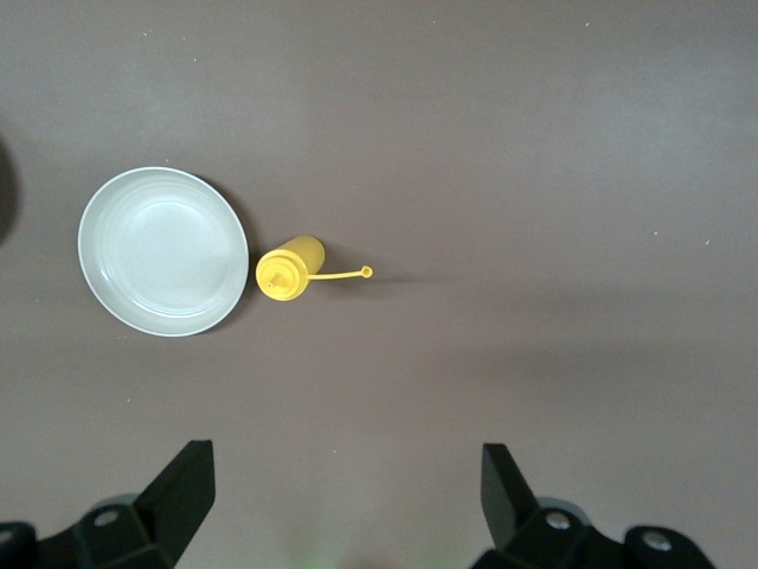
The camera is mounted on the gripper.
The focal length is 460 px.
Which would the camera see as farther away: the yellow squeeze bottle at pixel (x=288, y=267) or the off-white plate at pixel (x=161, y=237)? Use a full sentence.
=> Of the yellow squeeze bottle at pixel (x=288, y=267) and the off-white plate at pixel (x=161, y=237), the one farther from the camera is the off-white plate.
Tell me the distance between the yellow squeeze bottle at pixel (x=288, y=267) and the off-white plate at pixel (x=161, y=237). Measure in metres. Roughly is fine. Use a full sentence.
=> Measured point to point, the yellow squeeze bottle at pixel (x=288, y=267) and the off-white plate at pixel (x=161, y=237) are 0.23 m apart.
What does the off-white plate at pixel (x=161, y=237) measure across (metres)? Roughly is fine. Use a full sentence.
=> The real-world width of the off-white plate at pixel (x=161, y=237) is close to 0.20 m.
